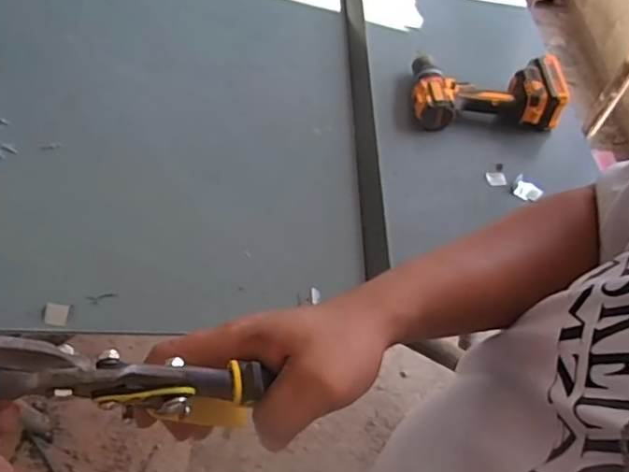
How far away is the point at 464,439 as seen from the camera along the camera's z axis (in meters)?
0.342

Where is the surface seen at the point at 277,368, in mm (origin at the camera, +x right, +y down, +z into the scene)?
(-20, 70, 279)

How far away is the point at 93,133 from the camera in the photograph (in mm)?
860

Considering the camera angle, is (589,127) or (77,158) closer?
(77,158)

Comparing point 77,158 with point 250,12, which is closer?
point 77,158

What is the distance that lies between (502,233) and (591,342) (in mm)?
120

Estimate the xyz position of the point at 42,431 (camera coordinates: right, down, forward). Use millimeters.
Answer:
(-715, 512, 1360)

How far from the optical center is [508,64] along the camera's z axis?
3.776 feet

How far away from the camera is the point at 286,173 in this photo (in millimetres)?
914

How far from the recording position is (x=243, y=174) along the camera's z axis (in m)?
0.908

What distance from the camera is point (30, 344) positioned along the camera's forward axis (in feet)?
0.651

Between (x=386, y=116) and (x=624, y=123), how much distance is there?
142.0cm

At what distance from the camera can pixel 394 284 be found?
1.098ft

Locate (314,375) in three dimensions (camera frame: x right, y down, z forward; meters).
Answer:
(0.000, 0.071, 0.270)

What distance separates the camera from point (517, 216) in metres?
0.399

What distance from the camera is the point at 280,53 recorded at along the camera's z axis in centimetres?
99.1

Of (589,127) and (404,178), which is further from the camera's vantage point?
(589,127)

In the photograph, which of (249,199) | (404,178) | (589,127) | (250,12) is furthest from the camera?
(589,127)

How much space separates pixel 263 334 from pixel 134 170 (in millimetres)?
659

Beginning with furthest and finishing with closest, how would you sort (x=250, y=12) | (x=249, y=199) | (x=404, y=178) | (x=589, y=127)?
1. (x=589, y=127)
2. (x=250, y=12)
3. (x=249, y=199)
4. (x=404, y=178)

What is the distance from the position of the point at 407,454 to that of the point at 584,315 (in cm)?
19.4

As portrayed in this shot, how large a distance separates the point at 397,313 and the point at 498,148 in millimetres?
672

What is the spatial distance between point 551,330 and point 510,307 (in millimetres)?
68
